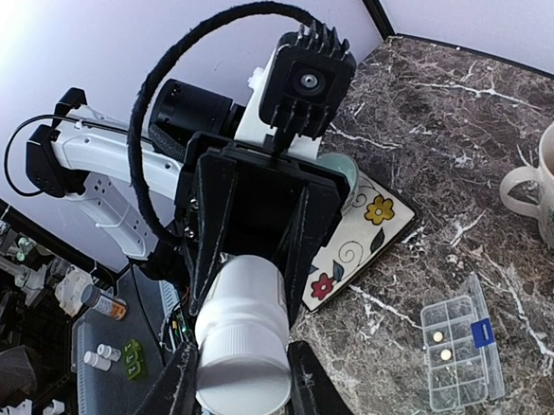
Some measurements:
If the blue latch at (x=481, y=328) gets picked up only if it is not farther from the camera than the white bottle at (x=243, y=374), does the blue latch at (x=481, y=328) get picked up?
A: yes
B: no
B
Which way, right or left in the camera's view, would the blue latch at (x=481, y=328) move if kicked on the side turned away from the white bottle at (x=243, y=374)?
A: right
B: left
B
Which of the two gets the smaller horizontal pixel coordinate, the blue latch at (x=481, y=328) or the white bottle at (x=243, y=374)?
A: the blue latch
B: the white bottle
B
